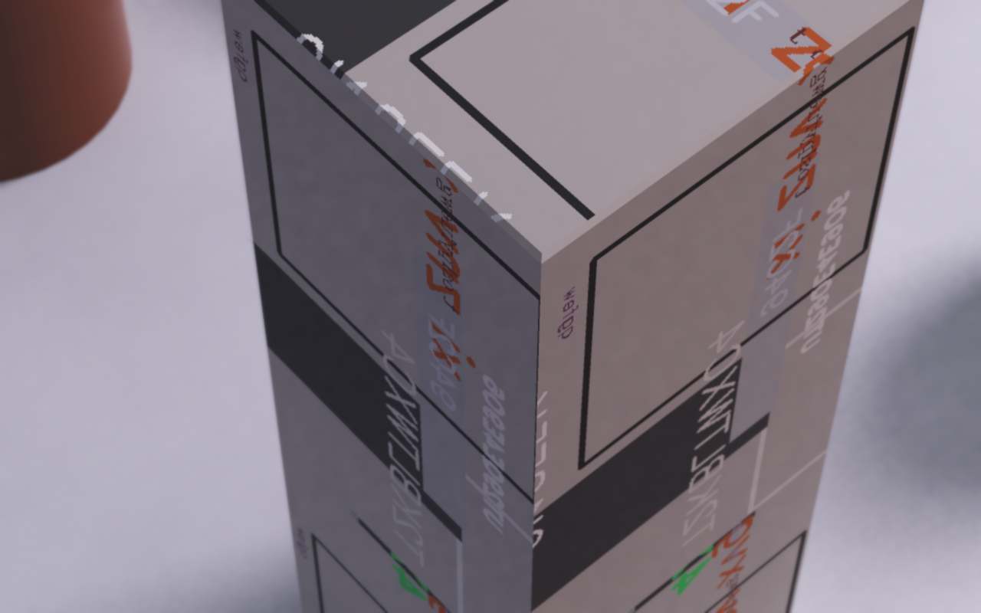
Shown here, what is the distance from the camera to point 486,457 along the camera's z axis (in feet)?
1.203

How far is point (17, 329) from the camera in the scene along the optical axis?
0.549 m

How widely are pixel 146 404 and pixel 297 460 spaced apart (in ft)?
0.340

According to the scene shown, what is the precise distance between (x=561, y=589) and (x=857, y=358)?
0.171 meters

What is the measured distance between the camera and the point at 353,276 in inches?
14.47

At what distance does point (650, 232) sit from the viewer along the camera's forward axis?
0.329 m

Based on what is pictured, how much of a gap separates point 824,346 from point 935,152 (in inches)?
7.33

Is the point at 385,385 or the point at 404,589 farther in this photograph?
the point at 404,589

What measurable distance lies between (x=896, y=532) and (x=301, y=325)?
174 mm

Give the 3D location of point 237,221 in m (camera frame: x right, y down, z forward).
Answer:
(-0.058, -0.020, 0.567)

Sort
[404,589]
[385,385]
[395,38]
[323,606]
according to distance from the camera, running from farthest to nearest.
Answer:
[323,606] > [404,589] > [385,385] > [395,38]

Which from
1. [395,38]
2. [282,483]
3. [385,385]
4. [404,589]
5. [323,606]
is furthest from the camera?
[282,483]

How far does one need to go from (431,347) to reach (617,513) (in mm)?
49

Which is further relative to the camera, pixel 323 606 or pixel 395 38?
pixel 323 606

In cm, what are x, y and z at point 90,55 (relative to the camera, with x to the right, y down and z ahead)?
(-9.1, -5.7, 56.1)

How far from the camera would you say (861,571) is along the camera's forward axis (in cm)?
51.4

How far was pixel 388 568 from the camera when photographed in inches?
17.18

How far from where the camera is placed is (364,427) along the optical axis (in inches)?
15.87

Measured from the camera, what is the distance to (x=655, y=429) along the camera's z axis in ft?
1.234

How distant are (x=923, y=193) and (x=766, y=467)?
6.55 inches

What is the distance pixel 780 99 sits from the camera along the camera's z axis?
12.99 inches

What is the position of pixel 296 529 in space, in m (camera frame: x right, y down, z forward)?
(-0.037, 0.043, 0.468)

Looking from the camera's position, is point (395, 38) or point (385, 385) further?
point (385, 385)
